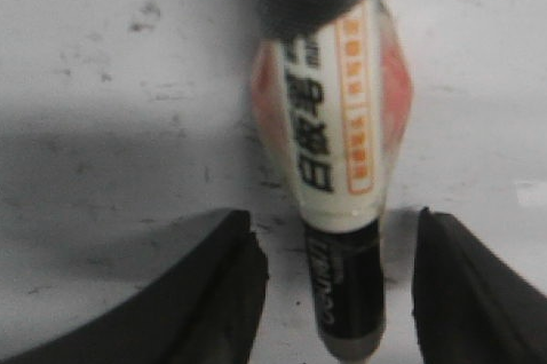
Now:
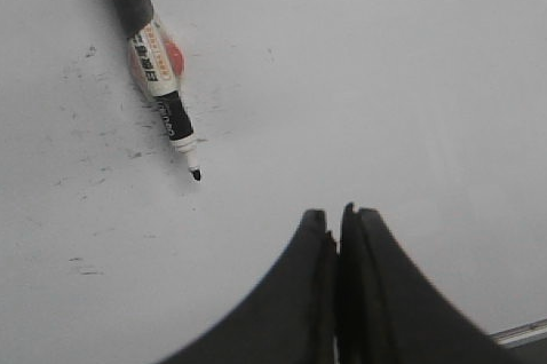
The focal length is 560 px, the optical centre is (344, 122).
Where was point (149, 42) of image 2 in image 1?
[340, 74]
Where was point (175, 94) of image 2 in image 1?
[373, 230]
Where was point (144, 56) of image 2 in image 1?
[311, 114]
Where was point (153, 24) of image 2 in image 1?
[372, 6]
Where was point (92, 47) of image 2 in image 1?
[149, 8]
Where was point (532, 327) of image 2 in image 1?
out of view
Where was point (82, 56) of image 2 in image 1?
[119, 29]
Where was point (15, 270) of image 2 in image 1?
out of view
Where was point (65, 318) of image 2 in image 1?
out of view
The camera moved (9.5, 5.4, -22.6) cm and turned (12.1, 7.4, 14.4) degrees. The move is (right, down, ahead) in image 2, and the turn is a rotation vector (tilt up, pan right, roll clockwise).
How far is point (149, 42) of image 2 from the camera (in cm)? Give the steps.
In image 1: (340, 74)
Lens distortion: small
Corrected for the turn = (340, 74) rotated by (-12.1, -7.4, -14.4) degrees = (270, 204)
Shift in y = 204 - 42 = 162 px
Pixels from centre = 204 - 122 = 82 px
Depth = (focal length * move down - pixels from centre * move ahead) / shift = (560 * 5.4 - 82 * (-22.6)) / 162 = (3024 - (-1853.2)) / 162 = 4877.2 / 162 = 30.1 cm
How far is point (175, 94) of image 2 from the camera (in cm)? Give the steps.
In image 1: (373, 230)
Lens distortion: small
Corrected for the turn = (373, 230) rotated by (-12.1, -7.4, -14.4) degrees = (344, 356)
Shift in y = 356 - 94 = 262 px
Pixels from centre = 356 - 122 = 234 px
Depth = (focal length * move down - pixels from centre * move ahead) / shift = (560 * 5.4 - 234 * (-22.6)) / 262 = (3024 - (-5288.4)) / 262 = 8312.4 / 262 = 31.7 cm
